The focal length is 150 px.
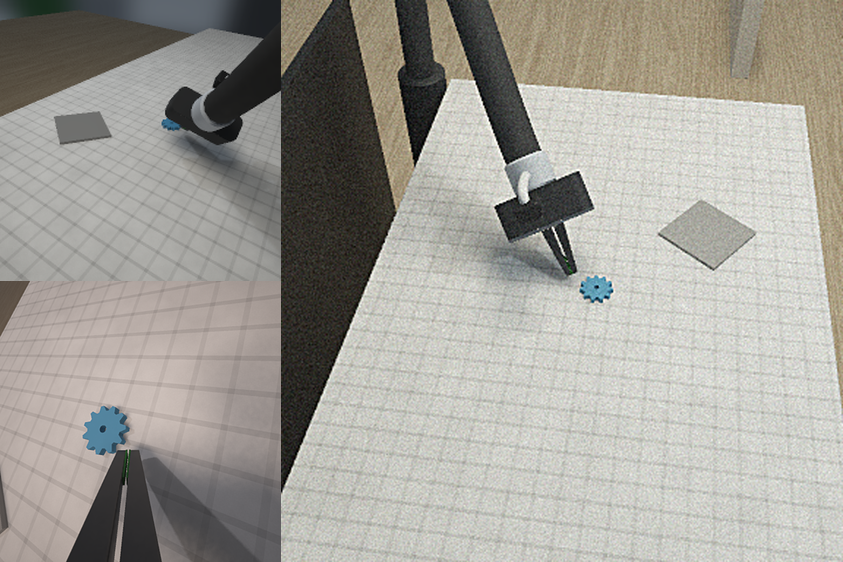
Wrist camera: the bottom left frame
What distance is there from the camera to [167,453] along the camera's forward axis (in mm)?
125

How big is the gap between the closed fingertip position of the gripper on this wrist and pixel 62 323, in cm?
24.4

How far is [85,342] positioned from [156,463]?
0.603 feet

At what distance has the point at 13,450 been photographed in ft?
0.646

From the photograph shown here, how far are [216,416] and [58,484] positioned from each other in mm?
163

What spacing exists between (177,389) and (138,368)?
1.96 inches

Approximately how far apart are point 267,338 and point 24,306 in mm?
423

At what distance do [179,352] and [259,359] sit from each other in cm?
6.5

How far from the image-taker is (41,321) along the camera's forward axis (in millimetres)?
268

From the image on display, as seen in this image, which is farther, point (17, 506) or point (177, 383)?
point (17, 506)

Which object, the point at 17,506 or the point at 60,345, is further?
the point at 60,345

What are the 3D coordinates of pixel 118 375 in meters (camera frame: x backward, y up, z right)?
(-0.168, 0.051, -0.025)

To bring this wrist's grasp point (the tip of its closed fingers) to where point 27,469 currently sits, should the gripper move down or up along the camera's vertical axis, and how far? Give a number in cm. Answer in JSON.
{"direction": "down", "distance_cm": 3.1}

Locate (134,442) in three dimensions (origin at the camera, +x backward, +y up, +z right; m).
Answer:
(-0.138, -0.019, -0.005)

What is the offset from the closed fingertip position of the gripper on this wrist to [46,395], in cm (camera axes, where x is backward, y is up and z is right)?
(-8.4, 6.0, -11.7)

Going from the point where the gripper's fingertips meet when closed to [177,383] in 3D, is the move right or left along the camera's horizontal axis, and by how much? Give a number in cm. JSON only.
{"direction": "right", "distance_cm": 4.4}

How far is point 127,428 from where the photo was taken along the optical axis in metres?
0.140

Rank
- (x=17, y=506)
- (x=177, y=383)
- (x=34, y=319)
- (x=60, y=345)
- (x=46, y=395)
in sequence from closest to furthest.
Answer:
(x=177, y=383), (x=17, y=506), (x=46, y=395), (x=60, y=345), (x=34, y=319)

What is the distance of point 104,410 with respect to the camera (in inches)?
5.93

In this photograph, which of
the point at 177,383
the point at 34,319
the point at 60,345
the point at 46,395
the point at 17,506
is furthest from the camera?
the point at 34,319

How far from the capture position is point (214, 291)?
0.153 meters

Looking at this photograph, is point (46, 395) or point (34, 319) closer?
point (46, 395)

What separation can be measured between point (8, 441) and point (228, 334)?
286 millimetres

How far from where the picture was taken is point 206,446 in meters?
0.116

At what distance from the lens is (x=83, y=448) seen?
157 mm

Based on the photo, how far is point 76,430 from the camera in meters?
0.167

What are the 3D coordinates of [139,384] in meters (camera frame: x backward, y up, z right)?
(-0.154, 0.037, -0.001)
